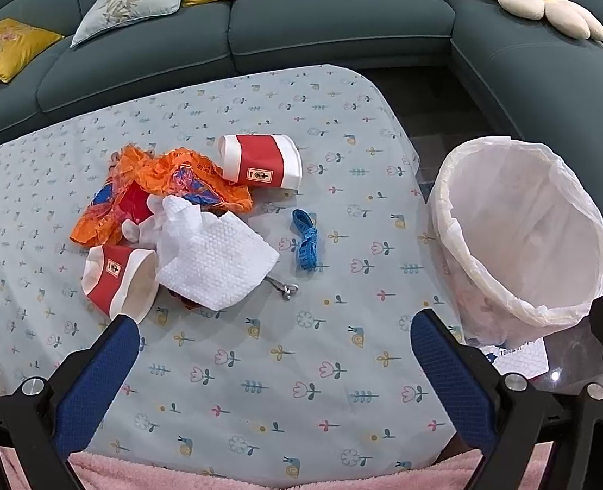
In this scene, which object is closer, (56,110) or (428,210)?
(428,210)

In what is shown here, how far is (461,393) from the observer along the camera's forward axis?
81 millimetres

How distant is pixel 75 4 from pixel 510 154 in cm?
169.2

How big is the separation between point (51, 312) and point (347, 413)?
1.172ft

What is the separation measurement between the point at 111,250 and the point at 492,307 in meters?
0.396

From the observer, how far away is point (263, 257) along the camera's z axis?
0.990 feet

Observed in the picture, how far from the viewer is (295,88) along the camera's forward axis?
0.494 meters

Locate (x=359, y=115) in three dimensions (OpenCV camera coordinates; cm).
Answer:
(8.6, -18.1, 44.7)

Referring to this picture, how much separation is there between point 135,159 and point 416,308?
1.263 ft

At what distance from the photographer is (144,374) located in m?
0.291

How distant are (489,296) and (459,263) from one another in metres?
0.045

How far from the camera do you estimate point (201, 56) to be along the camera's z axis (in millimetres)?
813

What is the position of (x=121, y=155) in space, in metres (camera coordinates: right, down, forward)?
(-0.268, -0.132, 0.436)

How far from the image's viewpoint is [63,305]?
330 millimetres

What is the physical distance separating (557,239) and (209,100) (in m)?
0.586

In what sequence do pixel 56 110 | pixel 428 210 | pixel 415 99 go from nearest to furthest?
pixel 428 210
pixel 56 110
pixel 415 99

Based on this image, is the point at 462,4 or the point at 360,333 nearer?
the point at 360,333

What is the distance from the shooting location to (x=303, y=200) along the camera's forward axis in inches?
15.06

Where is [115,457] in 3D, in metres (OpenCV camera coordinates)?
(-0.175, 0.216, 0.244)

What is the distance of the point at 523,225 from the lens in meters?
0.439

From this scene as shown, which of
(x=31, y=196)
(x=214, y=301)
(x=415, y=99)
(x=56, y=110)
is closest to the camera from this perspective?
(x=214, y=301)

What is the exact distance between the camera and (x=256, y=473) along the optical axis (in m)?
0.243

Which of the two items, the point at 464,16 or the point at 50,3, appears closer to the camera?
the point at 464,16
